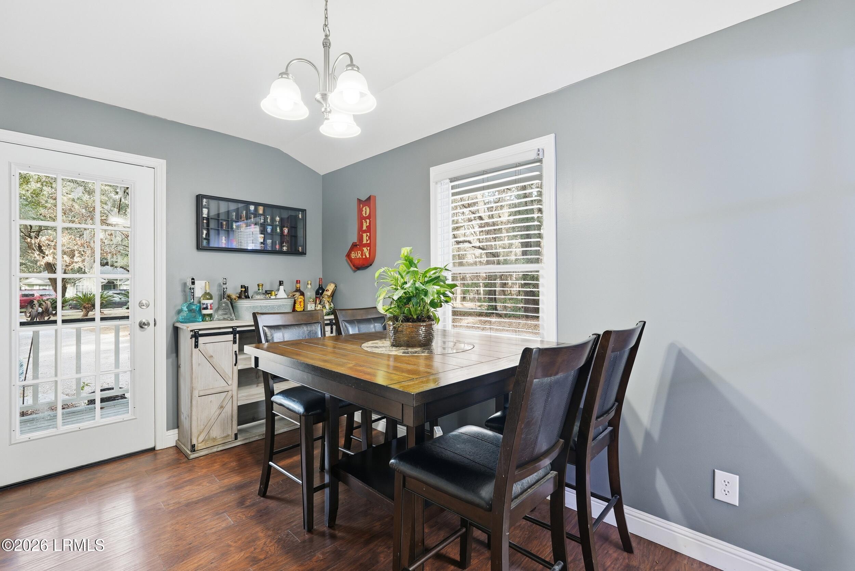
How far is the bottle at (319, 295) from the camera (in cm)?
367.0
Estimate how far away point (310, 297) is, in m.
3.496
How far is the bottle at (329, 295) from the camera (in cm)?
358.0
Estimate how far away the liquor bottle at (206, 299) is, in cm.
296.5
